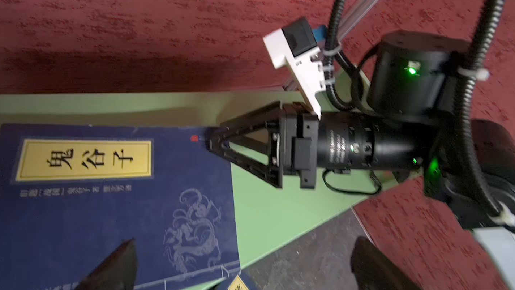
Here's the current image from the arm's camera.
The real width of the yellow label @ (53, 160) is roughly 30 mm.
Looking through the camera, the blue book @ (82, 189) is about 187 mm away.
